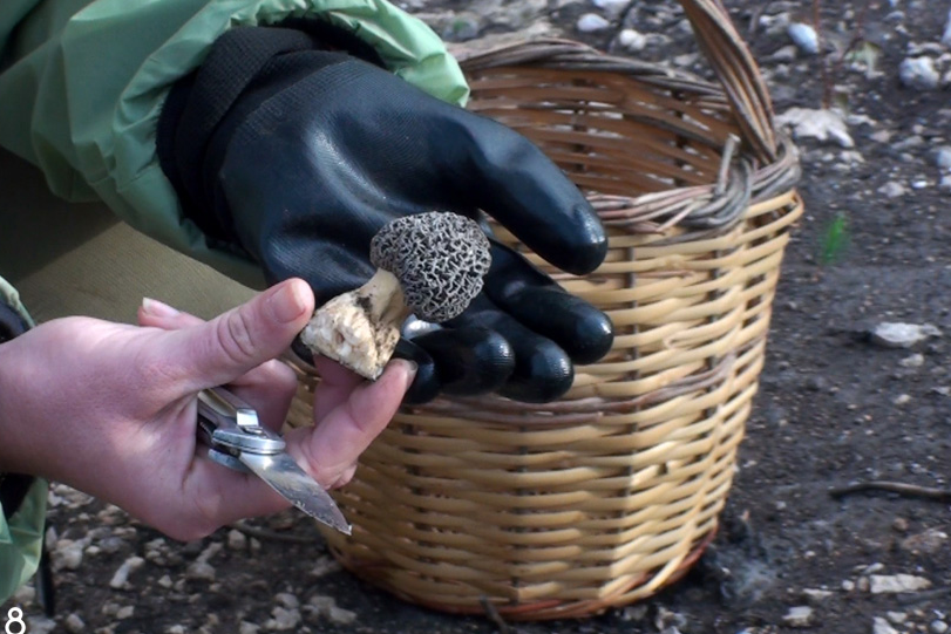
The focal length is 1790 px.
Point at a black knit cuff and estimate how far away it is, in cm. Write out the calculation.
Position in the image: (233, 101)
Opposite edges: (170, 181), (311, 21)
Apparent size = sqrt((311 - 170)**2 + (181 - 21)**2) = 213 px
True size ~ 9.8 cm
Depth = focal length * true size / apparent size = 1790 * 9.8 / 213 = 82.4 cm
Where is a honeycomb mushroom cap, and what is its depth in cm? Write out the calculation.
Position in the image: (434, 261)
Opposite edges: (384, 226), (480, 291)
Apparent size = sqrt((480 - 384)**2 + (291 - 226)**2) = 116 px
True size ~ 4.5 cm
Depth = focal length * true size / apparent size = 1790 * 4.5 / 116 = 69.4 cm
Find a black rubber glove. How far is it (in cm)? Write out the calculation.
Position in the image: (372, 169)
Opposite edges: (189, 81), (611, 341)
Apparent size = sqrt((611 - 189)**2 + (341 - 81)**2) = 496 px
True size ~ 21.4 cm
Depth = focal length * true size / apparent size = 1790 * 21.4 / 496 = 77.2 cm
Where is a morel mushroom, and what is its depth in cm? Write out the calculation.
Position in the image: (403, 287)
Opposite edges: (326, 355), (476, 224)
Apparent size = sqrt((476 - 326)**2 + (355 - 224)**2) = 199 px
True size ~ 7.9 cm
Depth = focal length * true size / apparent size = 1790 * 7.9 / 199 = 71.1 cm
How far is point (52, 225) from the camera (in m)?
0.959
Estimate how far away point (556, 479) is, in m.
0.896
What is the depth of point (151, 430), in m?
0.717
